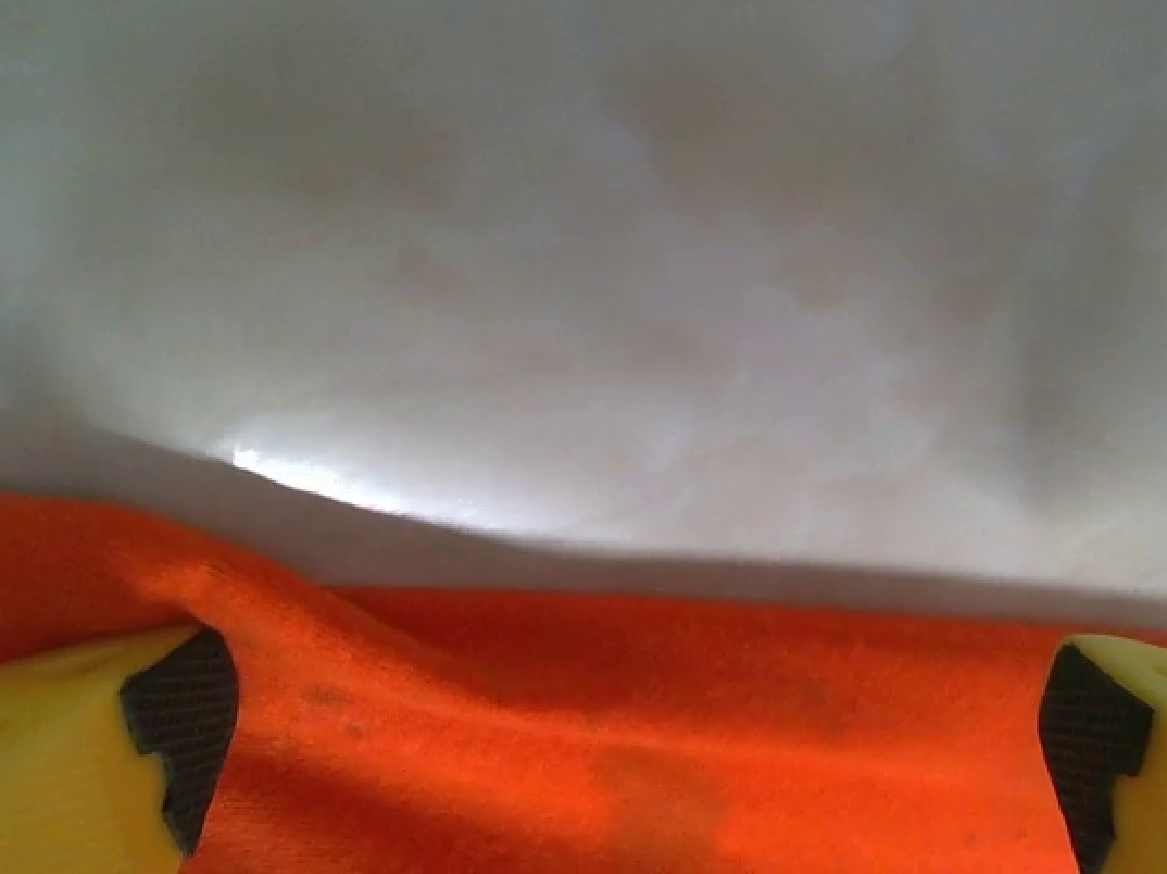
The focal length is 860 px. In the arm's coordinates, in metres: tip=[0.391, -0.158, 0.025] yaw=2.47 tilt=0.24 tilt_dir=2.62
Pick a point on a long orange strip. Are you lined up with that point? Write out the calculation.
Long orange strip: pixel (427, 731)
Going straight down, the gripper lands at: (615, 615)
Offset right in the image ≈ -0.023 m
Offset up in the image ≈ -0.011 m
Image right, in the arm's axes = (cos(yaw), sin(yaw)) = (cos(2.47), sin(2.47)) = (-0.783, 0.622)
Image up, in the arm's axes = (-sin(yaw), cos(yaw)) = (-0.622, -0.783)
Move = offset right · image right + offset up · image up = -0.023 · (-0.783, 0.622) + (-0.011) · (-0.622, -0.783) = (0.025, -0.006) m
Goal = tip + move = (0.391, -0.158) + (0.025, -0.006) = (0.416, -0.164) m
Distance to move = √(0.025² + (-0.006)²) = 0.026 m
Lined up (within 0.02 m)? 0.026 ≥ 0.02, so no
